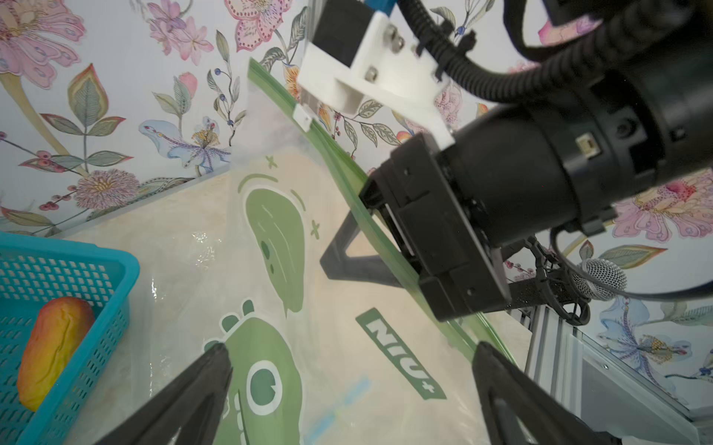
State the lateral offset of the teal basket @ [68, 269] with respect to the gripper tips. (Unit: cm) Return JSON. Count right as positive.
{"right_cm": -35.3}
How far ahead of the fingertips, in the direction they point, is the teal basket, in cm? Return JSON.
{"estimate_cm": 18.6}
